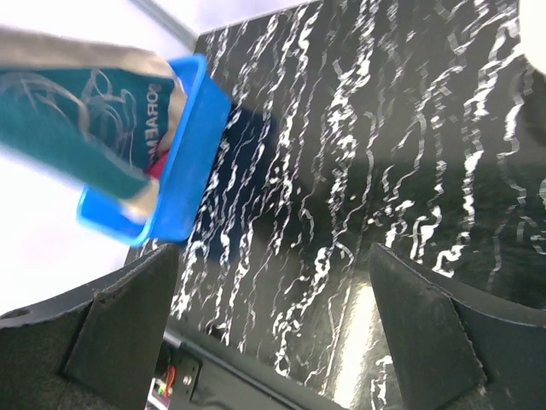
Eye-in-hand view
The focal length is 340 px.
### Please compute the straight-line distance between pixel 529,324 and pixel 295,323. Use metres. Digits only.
0.483

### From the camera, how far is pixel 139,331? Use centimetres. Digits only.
10.7

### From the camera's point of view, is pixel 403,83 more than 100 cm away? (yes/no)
No

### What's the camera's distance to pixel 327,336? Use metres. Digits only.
0.485

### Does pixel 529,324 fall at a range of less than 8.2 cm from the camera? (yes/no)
Yes

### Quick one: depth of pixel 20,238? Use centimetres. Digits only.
70.2

